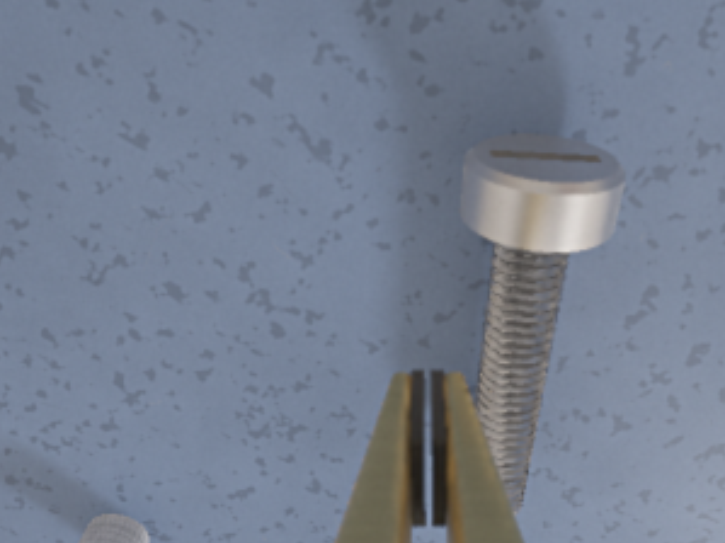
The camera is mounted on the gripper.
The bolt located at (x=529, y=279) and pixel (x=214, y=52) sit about 7.8 centimeters from each other.
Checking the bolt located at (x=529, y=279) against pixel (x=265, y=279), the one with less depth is the bolt located at (x=529, y=279).
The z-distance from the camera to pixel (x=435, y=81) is 12.9 centimeters.
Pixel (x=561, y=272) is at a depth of 12.5 centimeters.
